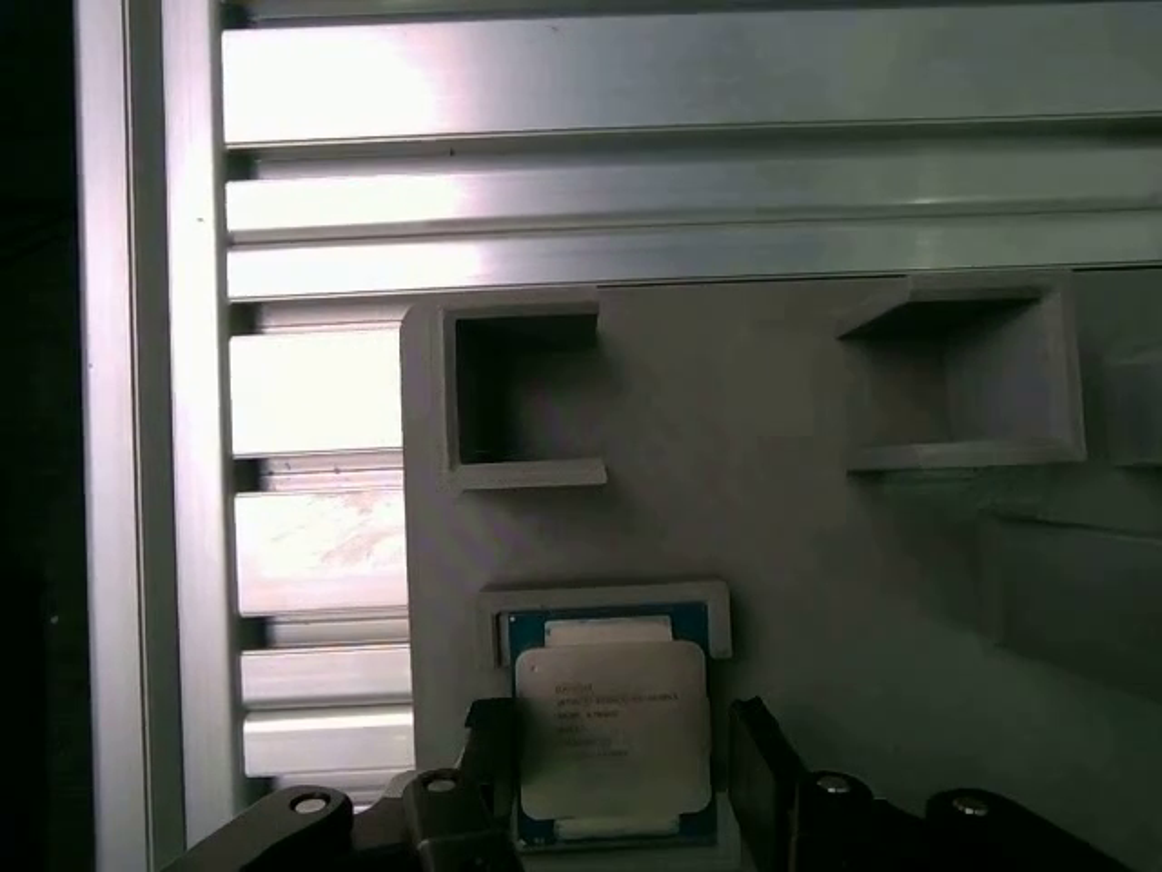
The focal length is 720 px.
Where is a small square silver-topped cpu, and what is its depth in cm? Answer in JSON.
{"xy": [614, 713], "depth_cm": 15.8}
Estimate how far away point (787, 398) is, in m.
0.178
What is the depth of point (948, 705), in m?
0.176
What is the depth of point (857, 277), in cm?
18.6
